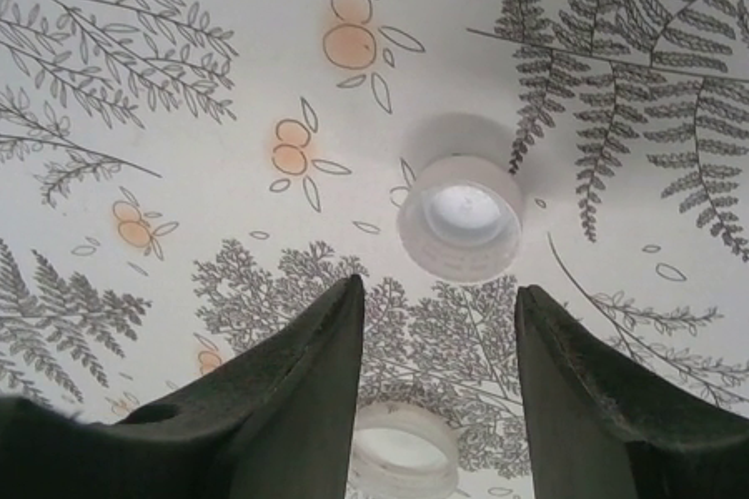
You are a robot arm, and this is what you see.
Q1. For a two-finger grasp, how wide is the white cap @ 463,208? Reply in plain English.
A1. The real-world width of the white cap @ 463,208 is close to 31 mm.

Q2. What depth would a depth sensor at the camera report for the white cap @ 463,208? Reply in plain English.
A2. As far as I can tell, the white cap @ 463,208 is 171 mm from the camera.

